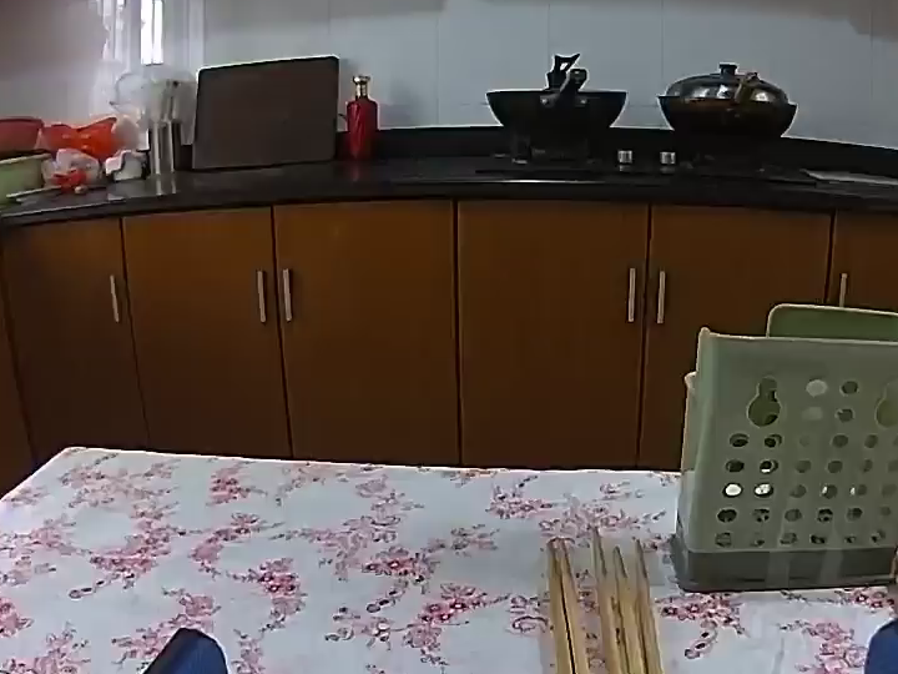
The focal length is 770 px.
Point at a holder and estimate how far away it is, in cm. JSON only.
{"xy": [807, 462], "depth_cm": 37.2}
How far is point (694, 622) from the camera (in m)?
0.371
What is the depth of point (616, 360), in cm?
154.0
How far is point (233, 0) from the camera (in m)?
1.788
